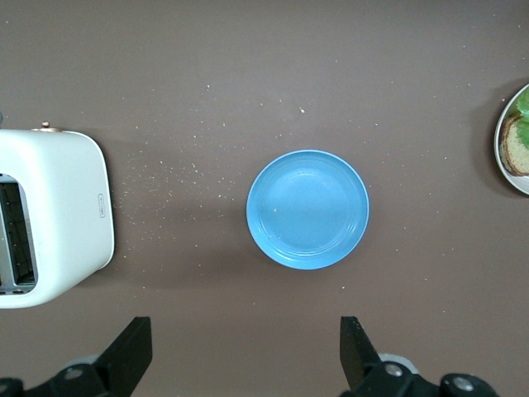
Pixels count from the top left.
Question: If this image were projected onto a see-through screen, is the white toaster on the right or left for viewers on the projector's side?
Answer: left

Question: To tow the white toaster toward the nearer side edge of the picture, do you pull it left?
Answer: yes

